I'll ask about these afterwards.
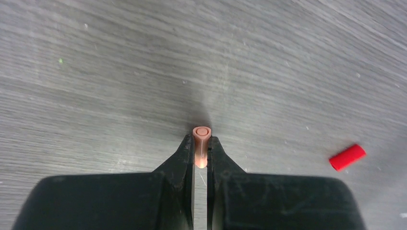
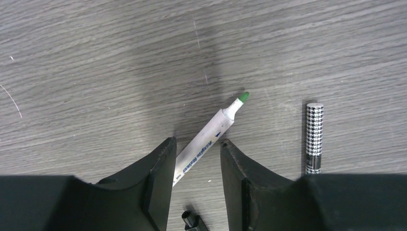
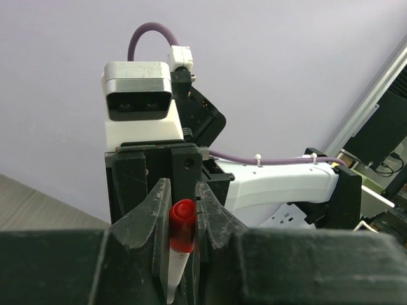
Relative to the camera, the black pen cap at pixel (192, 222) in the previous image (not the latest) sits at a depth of seventeen centimetres.
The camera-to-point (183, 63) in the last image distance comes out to twenty centimetres.
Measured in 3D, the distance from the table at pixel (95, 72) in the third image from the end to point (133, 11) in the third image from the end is four centimetres.
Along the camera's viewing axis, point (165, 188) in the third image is thirteen centimetres out.
